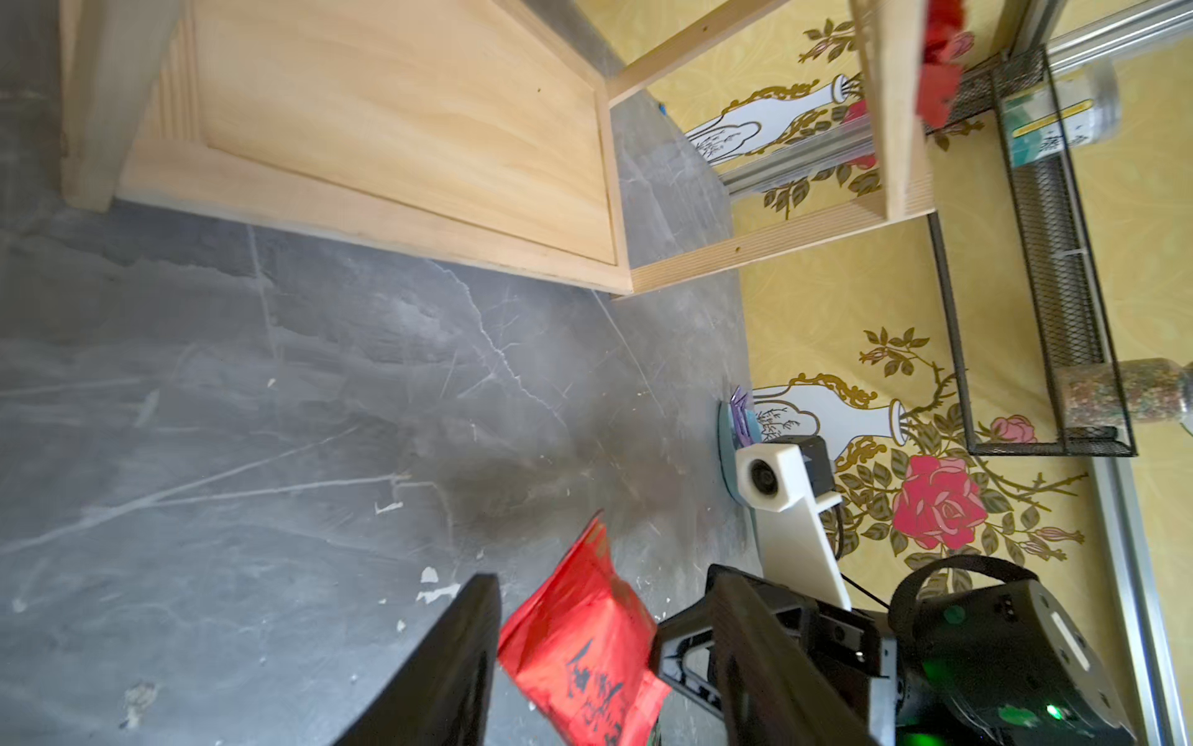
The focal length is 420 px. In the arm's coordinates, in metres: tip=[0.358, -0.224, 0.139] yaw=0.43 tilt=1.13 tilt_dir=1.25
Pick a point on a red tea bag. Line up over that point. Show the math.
Red tea bag: pixel (580, 652)
Going straight down, the gripper lands at: (329, 544)
Error right in the image: about 0.053 m
Error up in the image: about -0.034 m
Image right, in the arm's axes = (cos(yaw), sin(yaw)) = (cos(0.43), sin(0.43)) = (0.909, 0.417)
Image up, in the arm's axes = (-sin(yaw), cos(yaw)) = (-0.417, 0.909)
Move = error right * image right + error up * image up = 0.053 * (0.909, 0.417) + (-0.034) * (-0.417, 0.909) = (0.062, -0.009) m
Target = tip + move = (0.358, -0.224) + (0.062, -0.009) = (0.420, -0.233) m
Length of the move = sqrt(0.062^2 + (-0.009)^2) = 0.063 m
Lined up before moving (within 0.02 m)? 0.063 >= 0.02, so no
